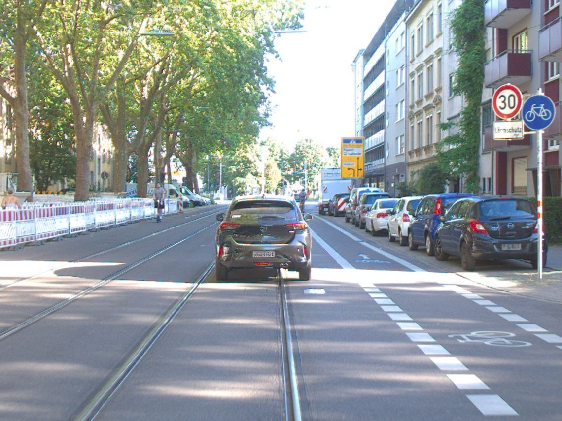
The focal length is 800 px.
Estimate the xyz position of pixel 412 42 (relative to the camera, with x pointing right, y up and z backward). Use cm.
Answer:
(1027, 1253, -6172)

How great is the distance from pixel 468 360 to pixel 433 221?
13.1 m

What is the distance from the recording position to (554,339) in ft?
27.6

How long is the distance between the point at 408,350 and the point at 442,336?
94 cm

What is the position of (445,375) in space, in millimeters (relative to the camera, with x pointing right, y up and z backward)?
(1380, -1321, -6677)

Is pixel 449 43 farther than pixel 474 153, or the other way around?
pixel 449 43

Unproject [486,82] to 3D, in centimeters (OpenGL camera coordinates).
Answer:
(969, 575, -3715)

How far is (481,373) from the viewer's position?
6.71m

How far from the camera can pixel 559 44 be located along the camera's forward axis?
27.4 meters

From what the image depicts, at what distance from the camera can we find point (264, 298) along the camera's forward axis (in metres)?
11.6

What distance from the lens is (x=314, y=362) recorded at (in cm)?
728

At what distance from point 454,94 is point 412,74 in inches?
779

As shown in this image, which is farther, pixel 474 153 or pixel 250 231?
pixel 474 153

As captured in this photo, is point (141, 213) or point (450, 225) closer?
point (450, 225)

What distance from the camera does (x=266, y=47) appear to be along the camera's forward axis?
56838mm

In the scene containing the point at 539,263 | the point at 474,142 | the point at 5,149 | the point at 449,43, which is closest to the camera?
the point at 539,263

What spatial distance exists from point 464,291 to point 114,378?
716 centimetres

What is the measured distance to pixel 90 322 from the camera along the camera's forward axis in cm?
928

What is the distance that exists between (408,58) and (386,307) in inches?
2152

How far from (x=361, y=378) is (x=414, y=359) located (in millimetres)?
872

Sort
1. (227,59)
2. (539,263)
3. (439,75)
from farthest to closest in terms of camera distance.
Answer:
1. (227,59)
2. (439,75)
3. (539,263)

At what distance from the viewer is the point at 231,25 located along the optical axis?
5492cm

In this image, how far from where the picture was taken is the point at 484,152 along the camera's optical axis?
131ft
